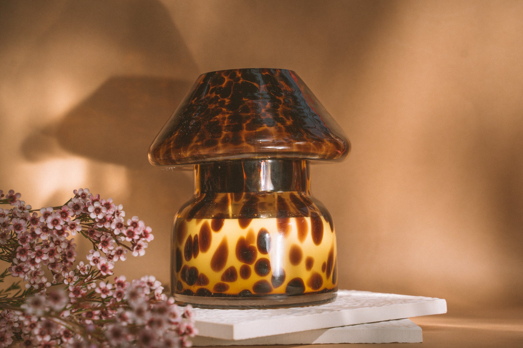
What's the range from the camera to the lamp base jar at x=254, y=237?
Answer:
24.5 in.
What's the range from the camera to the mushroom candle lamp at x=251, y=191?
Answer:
25.1 in.
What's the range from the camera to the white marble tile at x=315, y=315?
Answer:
23.5 in.
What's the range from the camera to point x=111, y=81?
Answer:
32.9 in.
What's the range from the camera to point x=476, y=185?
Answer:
32.7 in.
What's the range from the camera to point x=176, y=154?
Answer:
25.1 in.
